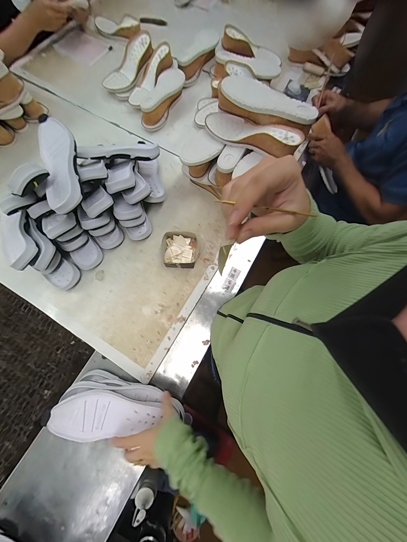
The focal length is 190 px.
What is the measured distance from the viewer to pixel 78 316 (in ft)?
1.768

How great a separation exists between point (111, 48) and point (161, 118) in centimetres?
47.2

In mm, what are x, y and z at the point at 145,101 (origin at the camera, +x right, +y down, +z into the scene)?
(-198, -580, 662)

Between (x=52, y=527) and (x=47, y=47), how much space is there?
160.7cm

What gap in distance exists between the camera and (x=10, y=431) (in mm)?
493

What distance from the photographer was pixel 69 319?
536mm

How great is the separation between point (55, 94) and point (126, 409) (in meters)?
1.153

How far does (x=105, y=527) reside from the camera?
16.84 inches

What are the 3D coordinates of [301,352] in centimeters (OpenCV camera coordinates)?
(9.8, 8.1, 19.3)

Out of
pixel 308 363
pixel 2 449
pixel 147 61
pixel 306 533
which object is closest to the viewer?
pixel 306 533

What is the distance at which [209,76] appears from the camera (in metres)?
0.804

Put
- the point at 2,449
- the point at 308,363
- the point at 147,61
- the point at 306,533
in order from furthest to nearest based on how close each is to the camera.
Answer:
the point at 147,61
the point at 2,449
the point at 308,363
the point at 306,533

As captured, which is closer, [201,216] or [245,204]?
[245,204]

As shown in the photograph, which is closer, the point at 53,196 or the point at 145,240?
the point at 53,196

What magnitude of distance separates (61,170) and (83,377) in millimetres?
489

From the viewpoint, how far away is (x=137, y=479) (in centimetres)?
45.9

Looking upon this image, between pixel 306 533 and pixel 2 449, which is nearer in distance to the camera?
pixel 306 533

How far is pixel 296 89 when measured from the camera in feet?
2.540

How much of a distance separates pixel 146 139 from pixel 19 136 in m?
0.458

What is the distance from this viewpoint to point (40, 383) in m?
0.525

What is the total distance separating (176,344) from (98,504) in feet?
1.265

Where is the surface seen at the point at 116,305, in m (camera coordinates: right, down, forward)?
(-0.247, 0.097, 0.549)

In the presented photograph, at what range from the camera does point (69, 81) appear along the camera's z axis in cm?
79.2
